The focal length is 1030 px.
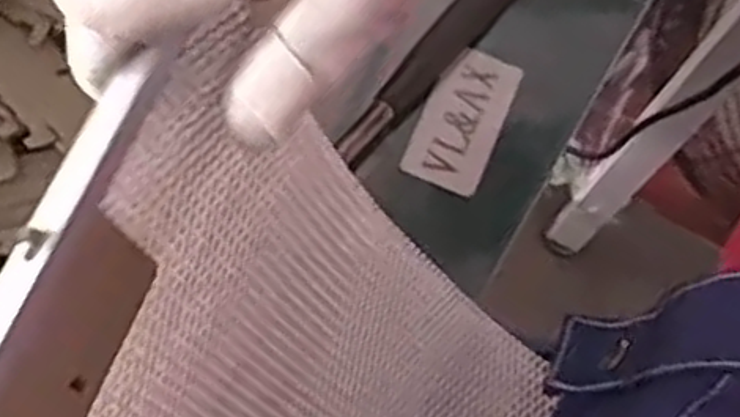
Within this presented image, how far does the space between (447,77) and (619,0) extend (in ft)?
1.236

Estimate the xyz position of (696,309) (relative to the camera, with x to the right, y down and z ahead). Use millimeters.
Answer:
(92, 28, 301)

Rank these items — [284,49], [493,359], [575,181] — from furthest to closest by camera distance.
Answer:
[575,181] → [493,359] → [284,49]

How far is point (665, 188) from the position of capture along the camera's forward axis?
3.559 ft

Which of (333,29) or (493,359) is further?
(493,359)

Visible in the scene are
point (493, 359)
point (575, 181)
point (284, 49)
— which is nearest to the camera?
point (284, 49)

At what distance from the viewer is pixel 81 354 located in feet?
0.941

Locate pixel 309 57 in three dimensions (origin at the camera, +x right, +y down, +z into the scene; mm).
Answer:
(-17, -41, 280)

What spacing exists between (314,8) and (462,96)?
27.3 cm

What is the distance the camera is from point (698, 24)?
114.3 cm

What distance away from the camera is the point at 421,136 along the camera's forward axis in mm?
531

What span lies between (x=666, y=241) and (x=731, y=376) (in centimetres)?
93.0

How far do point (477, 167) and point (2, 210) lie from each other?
239 mm

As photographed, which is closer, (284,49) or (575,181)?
(284,49)

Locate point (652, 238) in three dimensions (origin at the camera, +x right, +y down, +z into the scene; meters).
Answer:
(0.315, 0.033, 1.185)

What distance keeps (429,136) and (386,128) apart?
2.4 cm

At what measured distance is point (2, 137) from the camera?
18.78 inches

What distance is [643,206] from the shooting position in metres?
1.150

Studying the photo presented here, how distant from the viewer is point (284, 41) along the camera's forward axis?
0.279 meters

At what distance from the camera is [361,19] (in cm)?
27.9

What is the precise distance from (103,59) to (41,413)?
10.0 cm

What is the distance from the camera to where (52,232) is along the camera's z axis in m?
0.260
